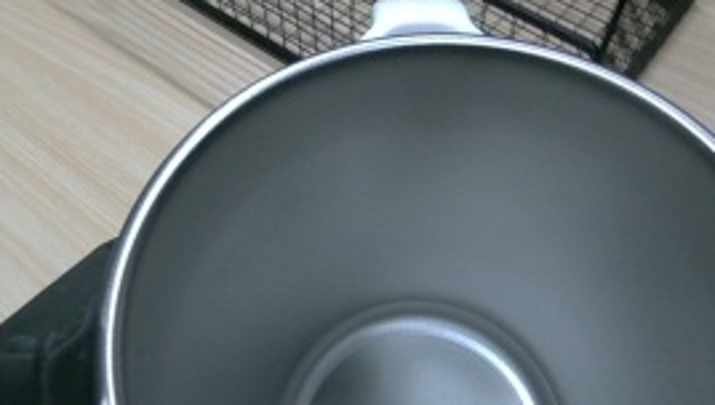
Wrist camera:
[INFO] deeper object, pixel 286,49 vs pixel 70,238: Pixel 286,49
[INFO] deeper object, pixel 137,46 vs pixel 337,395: Pixel 137,46
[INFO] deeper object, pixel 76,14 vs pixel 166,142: Pixel 76,14
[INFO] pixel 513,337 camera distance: 10.1 centimeters
